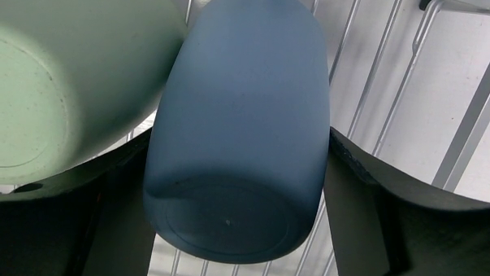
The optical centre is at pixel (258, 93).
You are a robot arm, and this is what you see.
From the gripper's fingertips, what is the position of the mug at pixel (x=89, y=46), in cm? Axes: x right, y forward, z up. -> (-4.8, -4.9, 3.2)
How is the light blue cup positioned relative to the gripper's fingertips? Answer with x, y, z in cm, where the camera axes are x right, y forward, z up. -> (0.0, -6.2, -0.4)
